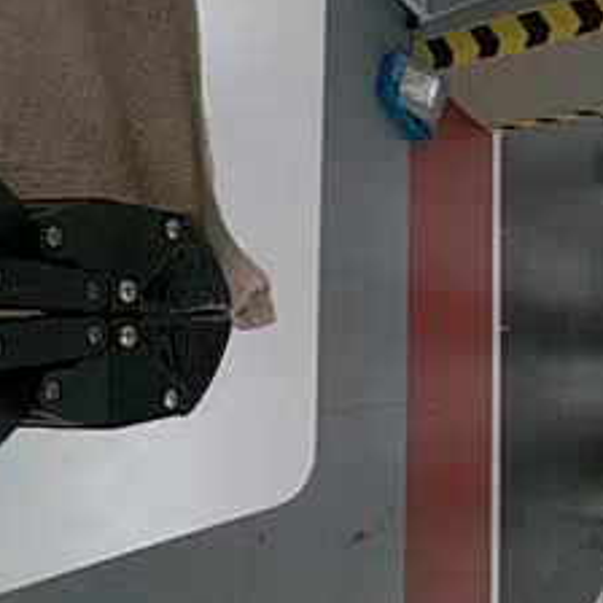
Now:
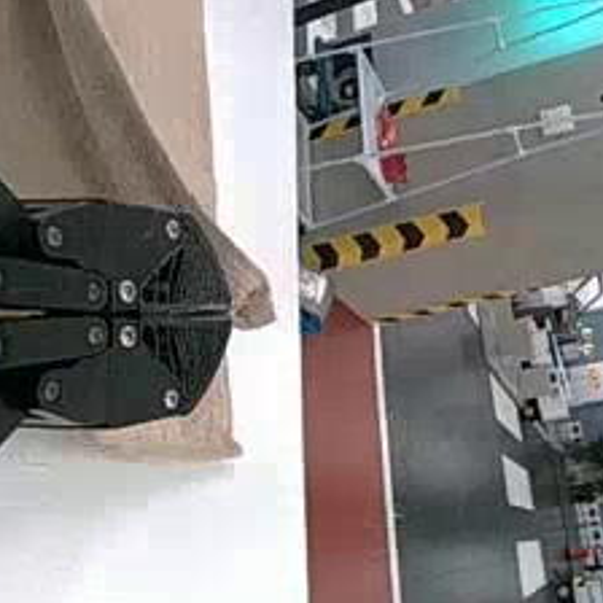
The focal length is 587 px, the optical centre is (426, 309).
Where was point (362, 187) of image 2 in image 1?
out of view
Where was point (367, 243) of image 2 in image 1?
[485, 38]
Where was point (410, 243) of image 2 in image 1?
[534, 38]
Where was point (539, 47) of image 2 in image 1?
out of view
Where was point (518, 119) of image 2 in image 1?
out of view
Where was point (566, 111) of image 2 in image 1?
out of view
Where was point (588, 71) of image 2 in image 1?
out of view
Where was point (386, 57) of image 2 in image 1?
out of view
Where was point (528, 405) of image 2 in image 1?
out of view
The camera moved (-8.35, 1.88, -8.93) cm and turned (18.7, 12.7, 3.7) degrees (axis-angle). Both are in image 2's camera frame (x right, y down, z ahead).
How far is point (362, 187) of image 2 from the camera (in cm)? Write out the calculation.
In image 1: out of view, so can't triangulate
Depth by eye ≈ 248.7 cm
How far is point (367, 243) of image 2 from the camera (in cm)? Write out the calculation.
In image 1: (485, 38)
Lens distortion: small
With the camera's turn undone = (485, 38) rotated by (-18.7, -12.7, -3.7) degrees = (344, 247)
Shift in x = 344 - 367 = -23 px
Pixels from centre = 344 - 426 = -82 px
Depth = (focal length * move right - pixels from centre * move ahead) / shift = (587 * (-8.35) - (-82) * (-8.93)) / (-23) = (-4901.45 - 732.26) / (-23) = -5633.71 / (-23) = 244.9 cm
